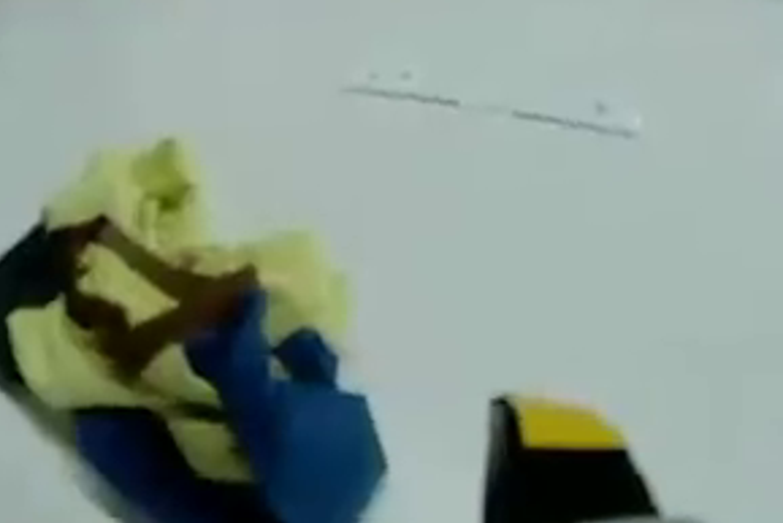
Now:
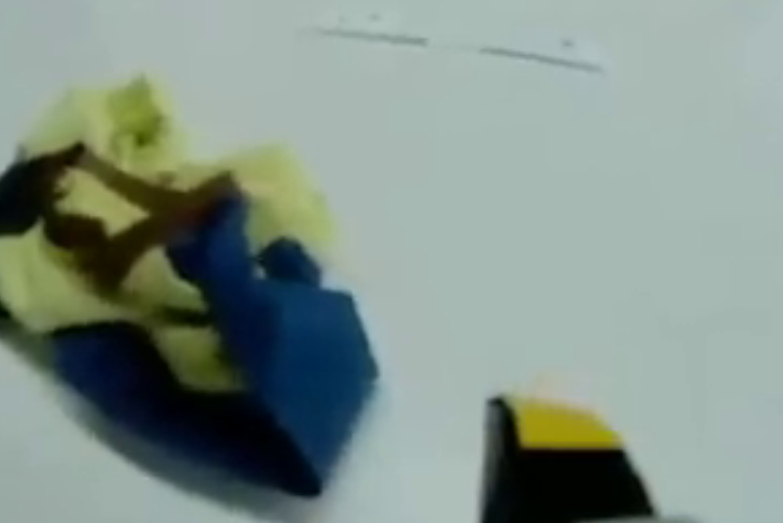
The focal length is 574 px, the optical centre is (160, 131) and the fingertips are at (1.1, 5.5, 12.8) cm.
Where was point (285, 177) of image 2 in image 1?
[307, 266]
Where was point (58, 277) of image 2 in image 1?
[78, 357]
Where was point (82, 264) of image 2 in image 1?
[103, 347]
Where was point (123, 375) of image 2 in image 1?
[139, 460]
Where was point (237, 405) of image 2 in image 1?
[246, 497]
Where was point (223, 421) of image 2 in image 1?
[232, 513]
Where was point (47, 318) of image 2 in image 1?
[67, 395]
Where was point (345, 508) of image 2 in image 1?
out of view
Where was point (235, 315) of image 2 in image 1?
[249, 415]
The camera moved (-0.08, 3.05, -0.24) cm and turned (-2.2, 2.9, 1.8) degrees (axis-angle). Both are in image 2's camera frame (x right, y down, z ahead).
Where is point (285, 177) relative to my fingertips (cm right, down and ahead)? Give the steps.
In image 1: (307, 266)
Lens distortion: small
Corrected for the turn = (307, 266) rotated by (2.2, -2.9, -1.8) degrees = (279, 237)
Parallax in y = 237 − 177 = 60 px
Pixels from centre = 237 − 131 = 106 px
Depth = (focal length × move down − pixels from centre × move ahead) ÷ parallax = (574 × 3.05 − 106 × (-0.24)) ÷ 60 = (1750.7 − (-25.44)) ÷ 60 = 1776.14 ÷ 60 = 29.6 cm
Right of the camera = (x − centre x) × depth ÷ focal length = (285 − 160) × 29.6 ÷ 574 = 6.4 cm
Down from the camera = (y − centre y) × depth ÷ focal length = (177 − 131) × 29.6 ÷ 574 = 2.4 cm
Offset = (right, down, depth) − fingertips = (6.4, 2.4, 29.6) − (1.1, 5.5, 12.8) = (5.3, -3.1, 16.8) cm
Between the fingers? no
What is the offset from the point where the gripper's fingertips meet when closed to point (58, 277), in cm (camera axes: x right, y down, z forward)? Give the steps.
In image 1: (78, 357)
Lens distortion: too large to triangulate
Depth ≈ 26.5 cm
Right of the camera ≈ -4.9 cm
Down from the camera ≈ 7.0 cm
Offset = (right, down, depth) − fingertips = (-4.9, 7.0, 26.5) − (1.1, 5.5, 12.8) = (-6.0, 1.5, 13.7) cm
Between the fingers? no
